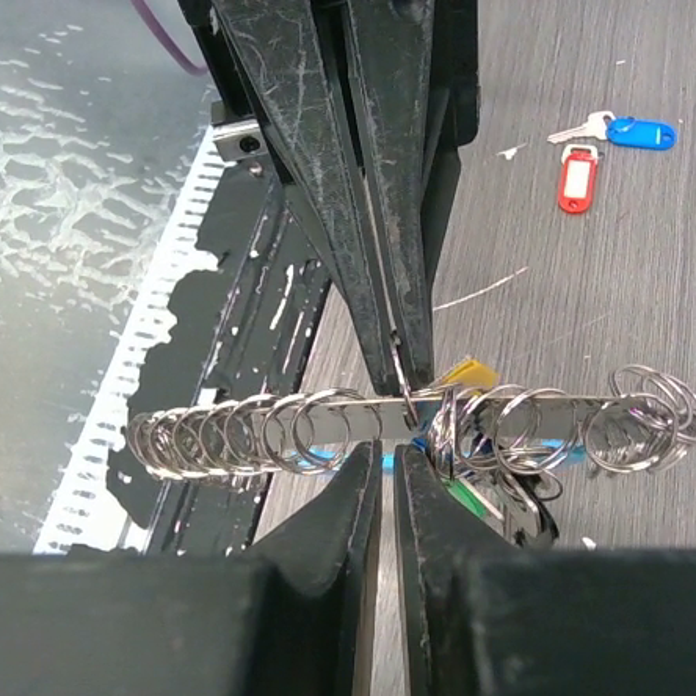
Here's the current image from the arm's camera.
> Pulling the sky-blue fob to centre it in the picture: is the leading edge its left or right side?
Left.
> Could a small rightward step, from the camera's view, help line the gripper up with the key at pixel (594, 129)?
Yes.
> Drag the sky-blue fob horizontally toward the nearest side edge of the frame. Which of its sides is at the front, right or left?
Right.
